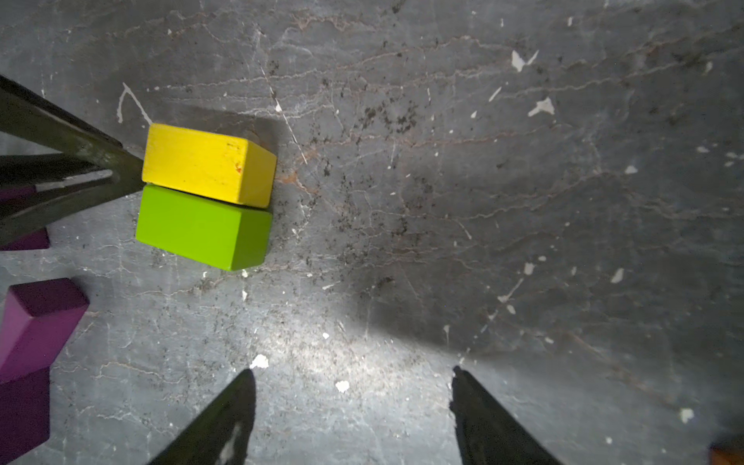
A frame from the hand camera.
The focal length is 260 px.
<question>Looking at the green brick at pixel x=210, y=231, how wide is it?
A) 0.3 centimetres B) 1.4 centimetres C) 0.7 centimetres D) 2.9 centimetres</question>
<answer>D) 2.9 centimetres</answer>
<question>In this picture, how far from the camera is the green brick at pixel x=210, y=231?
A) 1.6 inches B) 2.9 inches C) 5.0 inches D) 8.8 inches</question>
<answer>C) 5.0 inches</answer>
